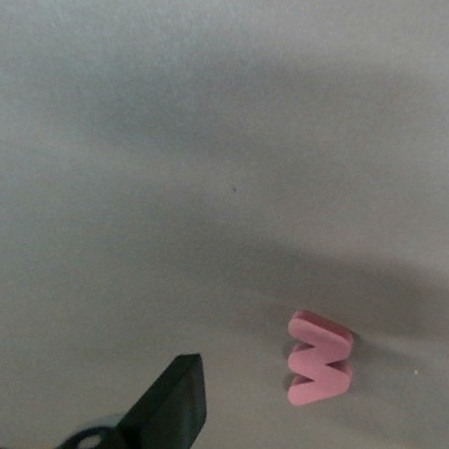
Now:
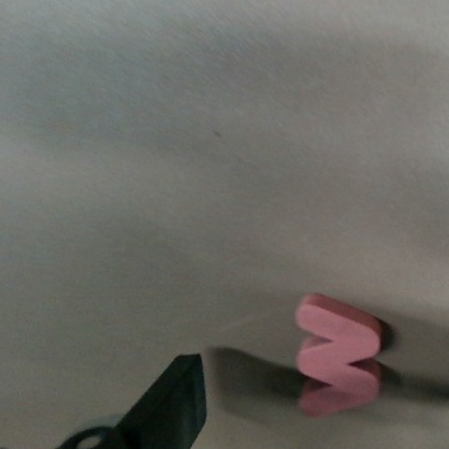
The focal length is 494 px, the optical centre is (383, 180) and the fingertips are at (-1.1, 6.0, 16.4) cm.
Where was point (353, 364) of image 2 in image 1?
[333, 369]
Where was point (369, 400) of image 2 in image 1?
[347, 406]
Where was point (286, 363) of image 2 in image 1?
[275, 365]
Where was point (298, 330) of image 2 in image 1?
[289, 337]
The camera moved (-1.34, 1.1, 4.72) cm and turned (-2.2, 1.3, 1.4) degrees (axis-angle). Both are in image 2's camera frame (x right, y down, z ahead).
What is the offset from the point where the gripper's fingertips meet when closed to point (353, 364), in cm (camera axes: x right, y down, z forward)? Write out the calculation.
In image 1: (333, 369)
Lens distortion: small
Corrected for the turn = (333, 369) rotated by (2.2, -1.3, -1.4) degrees = (327, 349)
Parallax in x = 327 − 353 = -26 px
Pixels from centre = 327 − 383 = -56 px
Depth = (focal length × move right − pixels from centre × move ahead) / parallax = (494 × (-1.34) − (-56) × 4.72) / (-26) = (-661.96 − (-264.32)) / (-26) = -397.64 / (-26) = 15.3 cm
Right of the camera = (x − centre x) × depth / focal length = (353 − 383) × 15.3 / 494 = -0.9 cm
Down from the camera = (y − centre y) × depth / focal length = (364 − 180) × 15.3 / 494 = 5.7 cm
Offset = (right, down, depth) − fingertips = (-0.9, 5.7, 15.3) − (-1.1, 6.0, 16.4) = (0.2, -0.3, -1.1) cm
If I closed now, would that point be between the fingertips? yes
